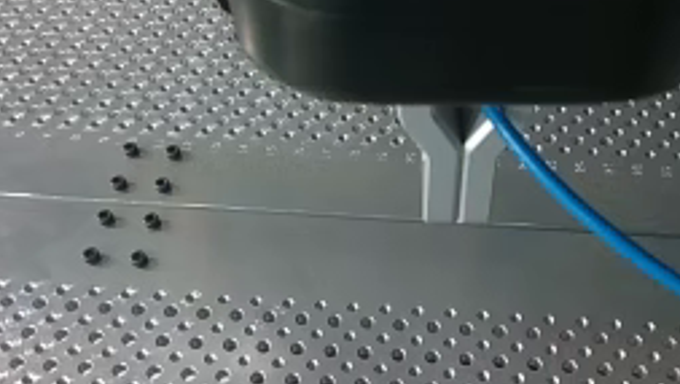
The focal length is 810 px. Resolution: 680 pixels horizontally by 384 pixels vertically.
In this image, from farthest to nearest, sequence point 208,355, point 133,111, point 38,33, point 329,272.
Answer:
1. point 38,33
2. point 133,111
3. point 329,272
4. point 208,355

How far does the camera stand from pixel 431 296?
50.5cm

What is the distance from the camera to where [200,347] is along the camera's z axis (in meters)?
0.489

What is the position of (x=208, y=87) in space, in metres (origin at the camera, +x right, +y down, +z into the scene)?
(-0.100, -0.080, 0.627)

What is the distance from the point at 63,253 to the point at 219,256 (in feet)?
0.325

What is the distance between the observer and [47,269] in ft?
1.733

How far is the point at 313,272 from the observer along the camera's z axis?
518 mm

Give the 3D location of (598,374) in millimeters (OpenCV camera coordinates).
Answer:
(149, 106, 467)

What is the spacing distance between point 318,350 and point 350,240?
0.081 m

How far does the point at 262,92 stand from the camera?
2.038 ft

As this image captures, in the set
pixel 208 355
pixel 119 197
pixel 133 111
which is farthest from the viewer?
pixel 133 111

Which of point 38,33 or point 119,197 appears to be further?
point 38,33

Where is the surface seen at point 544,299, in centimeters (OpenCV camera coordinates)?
(12.6, 6.7, 49.9)

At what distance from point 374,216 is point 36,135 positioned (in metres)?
0.253

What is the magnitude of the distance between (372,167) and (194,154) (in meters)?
0.126

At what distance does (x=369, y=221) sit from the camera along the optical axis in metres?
0.542

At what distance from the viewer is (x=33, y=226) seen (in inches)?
21.65

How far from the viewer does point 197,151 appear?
1.921 feet

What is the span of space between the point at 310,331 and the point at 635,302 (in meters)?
0.200

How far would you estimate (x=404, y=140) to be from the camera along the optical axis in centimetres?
58.5

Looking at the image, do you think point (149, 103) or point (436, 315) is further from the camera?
point (149, 103)

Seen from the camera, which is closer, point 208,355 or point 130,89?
point 208,355

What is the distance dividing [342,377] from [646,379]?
17.5cm
